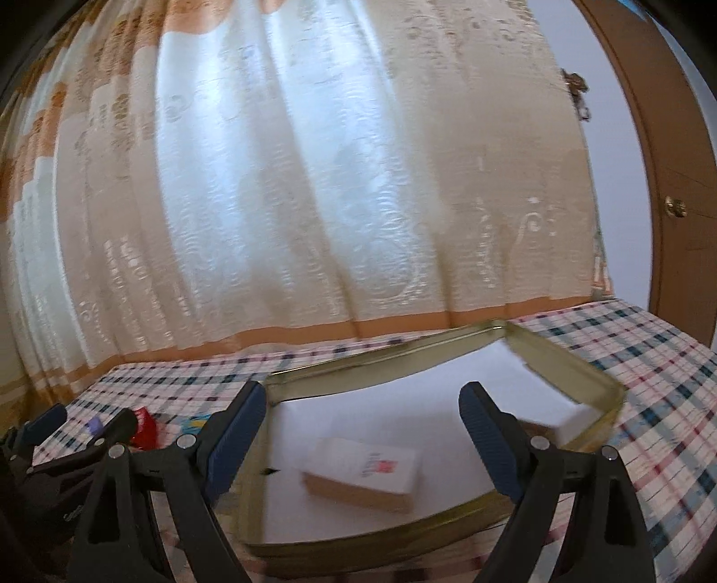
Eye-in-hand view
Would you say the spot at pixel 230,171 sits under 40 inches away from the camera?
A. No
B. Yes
B. Yes

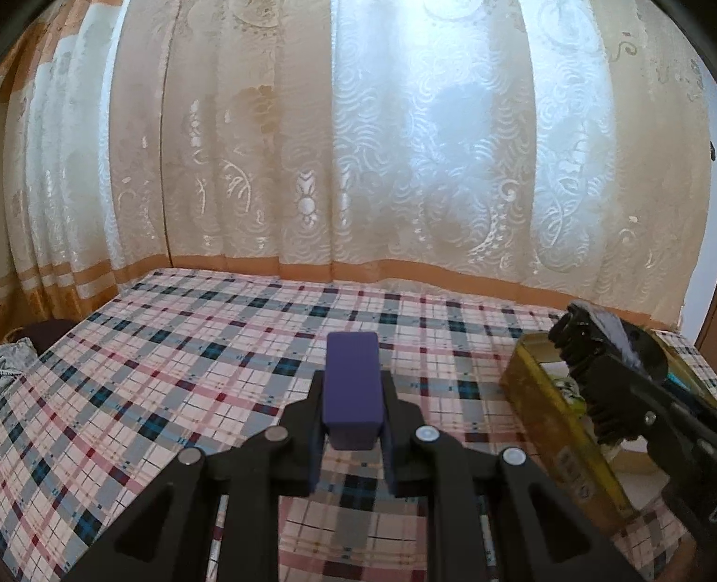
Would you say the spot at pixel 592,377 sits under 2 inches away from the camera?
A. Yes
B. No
B. No

